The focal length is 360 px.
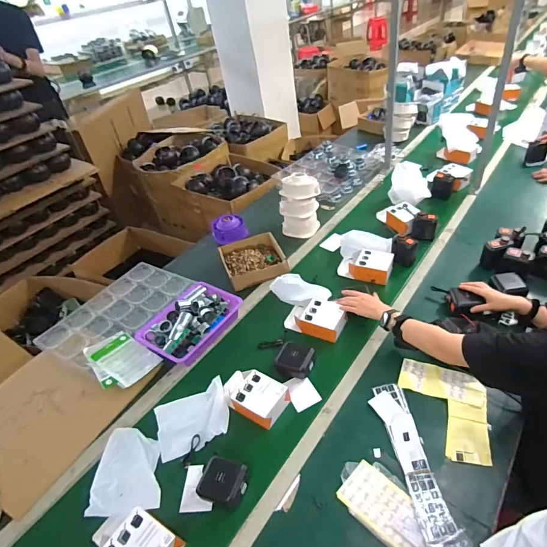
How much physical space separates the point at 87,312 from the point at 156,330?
359 millimetres

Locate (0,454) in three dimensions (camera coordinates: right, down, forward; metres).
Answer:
(-0.650, 0.444, 0.908)

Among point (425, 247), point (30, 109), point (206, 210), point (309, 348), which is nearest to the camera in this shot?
point (309, 348)

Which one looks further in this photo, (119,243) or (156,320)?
(119,243)

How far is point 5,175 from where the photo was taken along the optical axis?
7.407 feet

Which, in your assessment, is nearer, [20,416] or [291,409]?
[291,409]

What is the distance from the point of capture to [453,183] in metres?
1.566

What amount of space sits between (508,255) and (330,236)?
657mm

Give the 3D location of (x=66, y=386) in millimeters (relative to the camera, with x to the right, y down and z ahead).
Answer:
(-580, 331, 1074)

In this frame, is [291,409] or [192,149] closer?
[291,409]

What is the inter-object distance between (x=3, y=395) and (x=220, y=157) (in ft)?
6.168

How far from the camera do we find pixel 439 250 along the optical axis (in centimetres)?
129.0

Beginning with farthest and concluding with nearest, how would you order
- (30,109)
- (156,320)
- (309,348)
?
1. (30,109)
2. (156,320)
3. (309,348)

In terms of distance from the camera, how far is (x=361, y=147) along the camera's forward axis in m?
2.078

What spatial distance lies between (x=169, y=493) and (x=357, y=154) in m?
1.705

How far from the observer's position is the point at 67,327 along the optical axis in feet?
4.121

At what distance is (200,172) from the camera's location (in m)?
2.386

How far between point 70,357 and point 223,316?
0.474 meters

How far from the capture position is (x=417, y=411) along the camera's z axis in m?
0.808

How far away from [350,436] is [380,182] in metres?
1.337

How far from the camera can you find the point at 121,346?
44.99 inches

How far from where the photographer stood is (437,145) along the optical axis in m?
2.197

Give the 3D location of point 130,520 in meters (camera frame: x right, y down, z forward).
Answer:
(-0.287, 0.503, 0.709)
